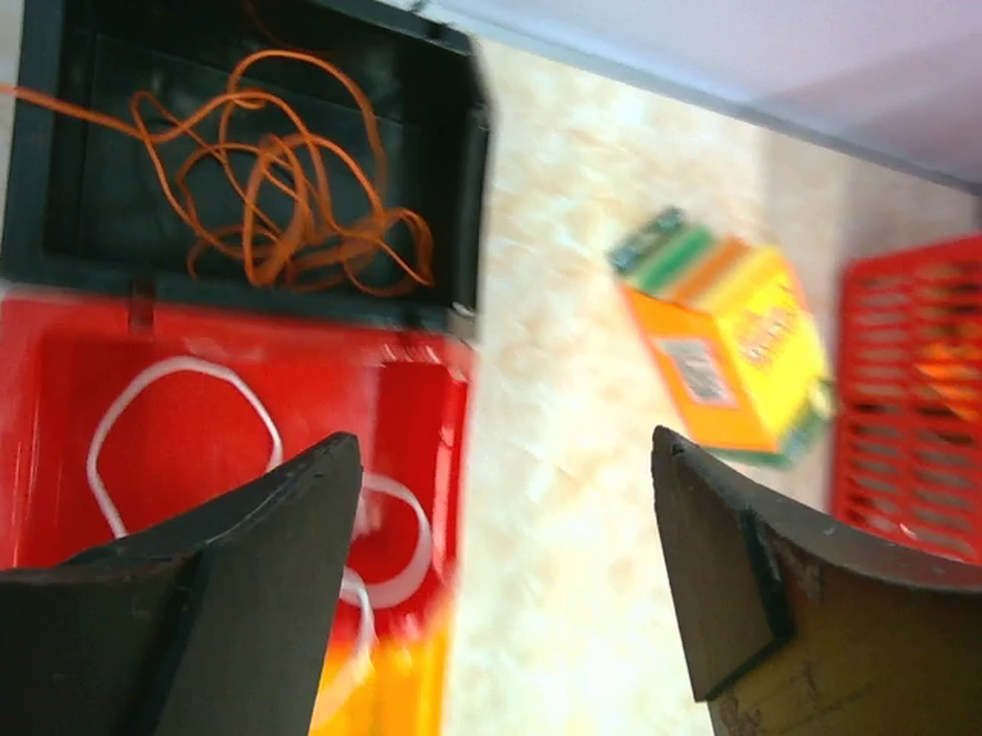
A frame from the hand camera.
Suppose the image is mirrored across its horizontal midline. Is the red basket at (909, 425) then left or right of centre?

right

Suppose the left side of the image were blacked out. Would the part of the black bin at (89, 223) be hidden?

yes

